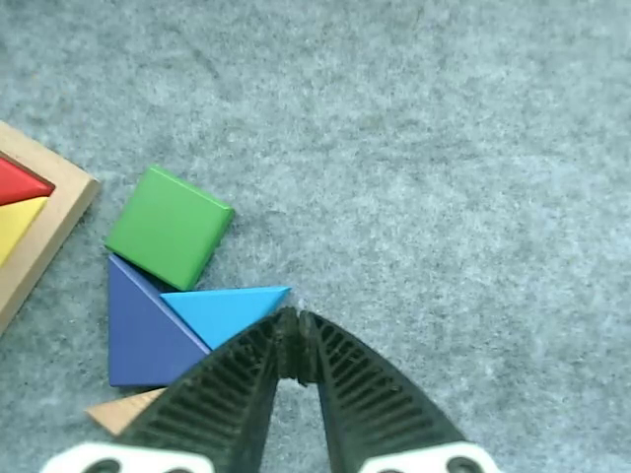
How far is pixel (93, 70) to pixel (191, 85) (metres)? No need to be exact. 0.04 m
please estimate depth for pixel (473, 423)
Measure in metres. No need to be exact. 0.16 m
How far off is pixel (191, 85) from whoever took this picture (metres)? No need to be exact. 0.18 m
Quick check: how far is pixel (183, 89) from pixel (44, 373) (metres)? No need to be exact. 0.12 m
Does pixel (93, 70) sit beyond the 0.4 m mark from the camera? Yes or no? no
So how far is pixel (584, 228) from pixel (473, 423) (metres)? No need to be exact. 0.08 m
